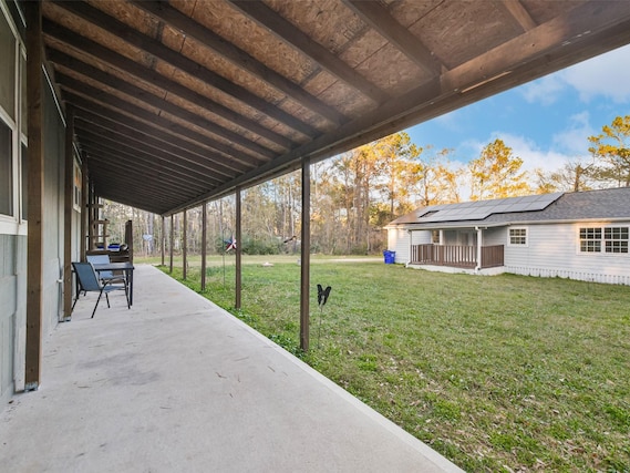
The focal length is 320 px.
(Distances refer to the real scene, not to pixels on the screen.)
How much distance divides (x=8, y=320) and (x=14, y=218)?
691 millimetres

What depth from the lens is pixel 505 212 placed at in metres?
11.8

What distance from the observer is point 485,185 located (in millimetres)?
20884

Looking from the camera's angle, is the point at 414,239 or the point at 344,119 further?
the point at 414,239

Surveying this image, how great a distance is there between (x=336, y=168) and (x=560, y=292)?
55.5 feet

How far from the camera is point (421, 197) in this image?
22.3 m

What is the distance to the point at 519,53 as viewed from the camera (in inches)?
56.7

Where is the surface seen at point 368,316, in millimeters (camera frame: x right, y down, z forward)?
(877, 1308, 5155)

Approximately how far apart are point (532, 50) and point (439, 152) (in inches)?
879

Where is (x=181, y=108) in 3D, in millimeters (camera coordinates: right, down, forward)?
(-1318, -1268, 3189)

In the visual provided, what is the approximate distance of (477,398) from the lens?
99.7 inches

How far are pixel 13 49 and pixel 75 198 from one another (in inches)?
174

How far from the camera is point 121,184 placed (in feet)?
28.6

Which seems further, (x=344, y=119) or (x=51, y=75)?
(x=51, y=75)

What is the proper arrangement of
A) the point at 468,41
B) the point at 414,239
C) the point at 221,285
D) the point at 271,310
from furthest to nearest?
1. the point at 414,239
2. the point at 221,285
3. the point at 271,310
4. the point at 468,41

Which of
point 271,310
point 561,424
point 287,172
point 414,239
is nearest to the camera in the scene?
point 561,424

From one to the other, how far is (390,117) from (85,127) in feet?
16.0

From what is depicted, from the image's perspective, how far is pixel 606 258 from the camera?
878 centimetres

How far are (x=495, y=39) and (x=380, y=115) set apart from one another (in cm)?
84

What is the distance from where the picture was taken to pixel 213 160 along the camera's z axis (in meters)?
4.53

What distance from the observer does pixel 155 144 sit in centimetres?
459

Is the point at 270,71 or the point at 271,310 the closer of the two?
the point at 270,71

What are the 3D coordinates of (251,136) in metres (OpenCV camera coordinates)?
(-0.68, -1.08, 3.46)
